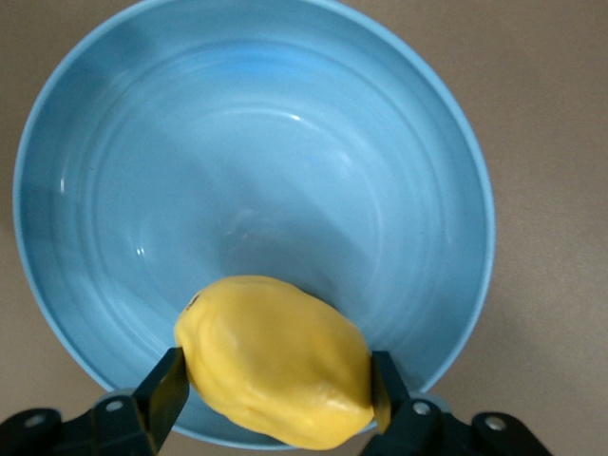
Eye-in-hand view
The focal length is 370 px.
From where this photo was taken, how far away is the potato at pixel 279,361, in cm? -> The z-distance from the camera to the potato at pixel 279,361 is 13.3 cm.
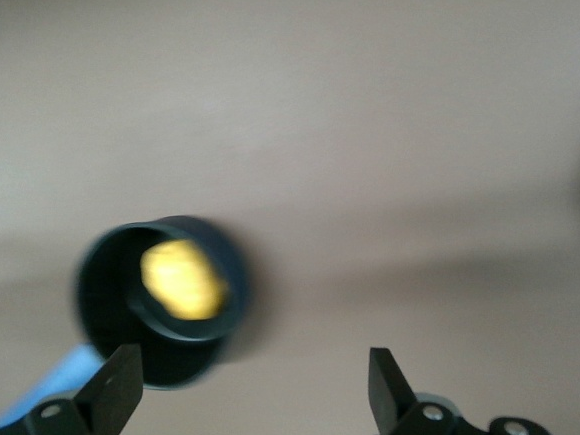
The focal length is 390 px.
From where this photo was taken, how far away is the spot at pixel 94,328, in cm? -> The z-distance from the camera to the spot at pixel 94,328 is 41.0 cm.
